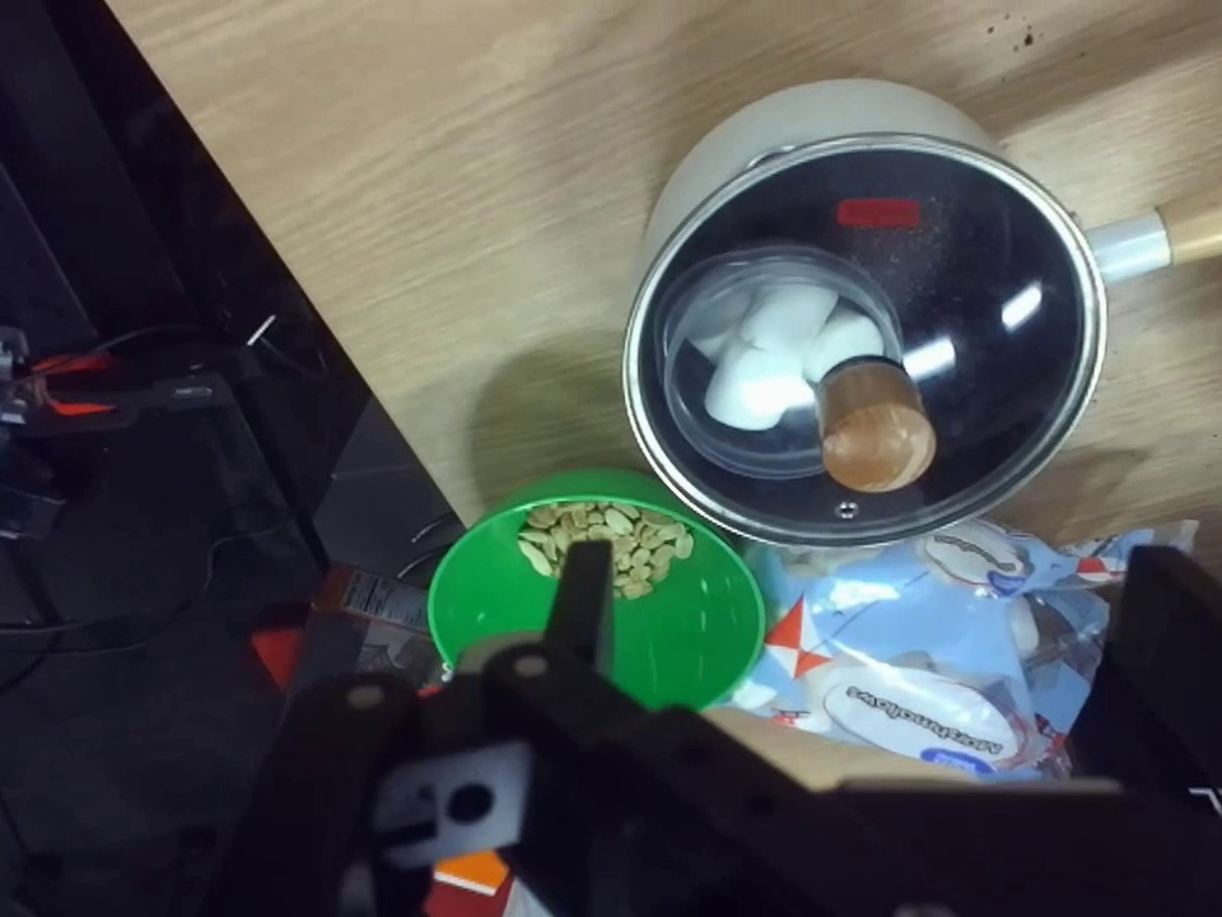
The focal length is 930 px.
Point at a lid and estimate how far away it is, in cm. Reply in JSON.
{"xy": [867, 329], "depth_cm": 33.5}
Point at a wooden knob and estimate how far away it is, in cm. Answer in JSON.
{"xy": [878, 437], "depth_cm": 28.3}
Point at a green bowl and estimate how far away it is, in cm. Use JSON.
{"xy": [685, 628], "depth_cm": 47.0}
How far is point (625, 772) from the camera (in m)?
0.09
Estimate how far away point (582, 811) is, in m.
0.10
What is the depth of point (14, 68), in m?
0.38
